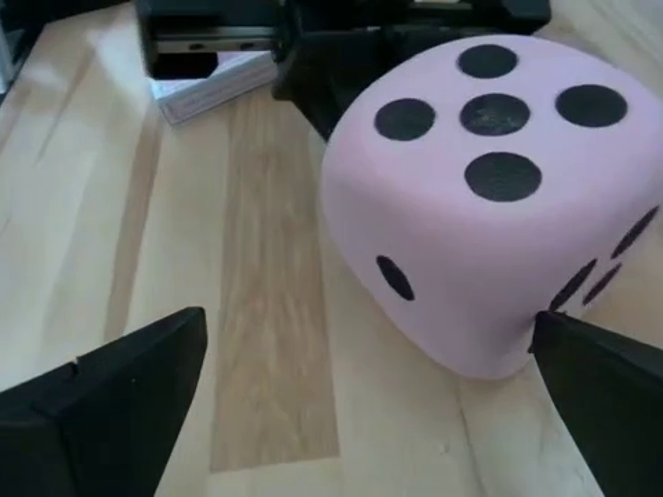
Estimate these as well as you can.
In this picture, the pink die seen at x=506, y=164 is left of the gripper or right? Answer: right
